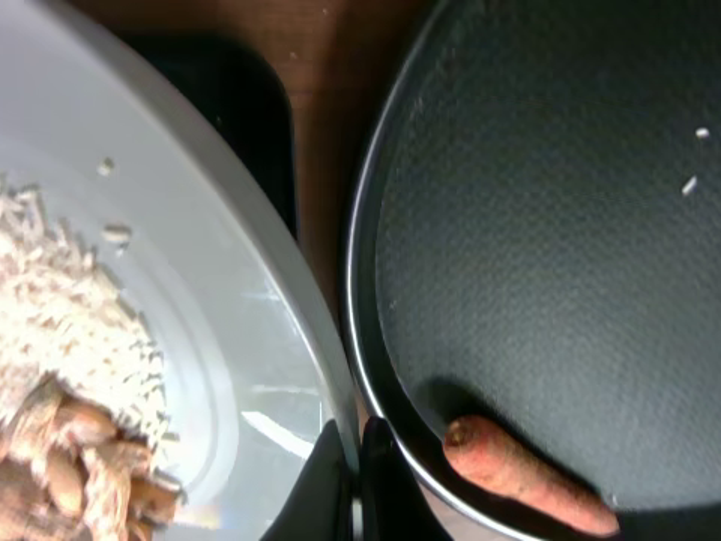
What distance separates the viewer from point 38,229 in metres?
0.109

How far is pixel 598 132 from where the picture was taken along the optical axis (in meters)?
0.188

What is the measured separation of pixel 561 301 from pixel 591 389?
0.057m

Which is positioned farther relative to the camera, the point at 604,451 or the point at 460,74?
the point at 604,451

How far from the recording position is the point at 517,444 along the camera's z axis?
240mm

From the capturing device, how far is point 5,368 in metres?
0.122

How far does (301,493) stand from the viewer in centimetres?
6.5

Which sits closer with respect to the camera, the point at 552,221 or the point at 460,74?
the point at 460,74

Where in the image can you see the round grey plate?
[205,226]

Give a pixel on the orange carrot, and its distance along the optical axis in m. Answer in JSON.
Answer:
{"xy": [526, 480], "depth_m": 0.238}

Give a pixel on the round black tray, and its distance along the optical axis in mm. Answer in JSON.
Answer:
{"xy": [601, 226], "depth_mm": 205}

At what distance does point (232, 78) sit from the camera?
180mm

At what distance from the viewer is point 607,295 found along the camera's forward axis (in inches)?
8.64

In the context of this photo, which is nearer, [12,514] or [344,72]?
[12,514]

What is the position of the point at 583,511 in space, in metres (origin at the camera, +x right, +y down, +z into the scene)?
(0.120, 0.130, 0.259)

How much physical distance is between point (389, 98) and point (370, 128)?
13mm

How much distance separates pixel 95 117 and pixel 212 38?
94 mm

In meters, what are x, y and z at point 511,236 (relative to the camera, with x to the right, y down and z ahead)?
(0.064, -0.014, 0.206)

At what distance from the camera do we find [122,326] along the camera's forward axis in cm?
11.4

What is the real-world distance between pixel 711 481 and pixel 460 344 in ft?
0.588
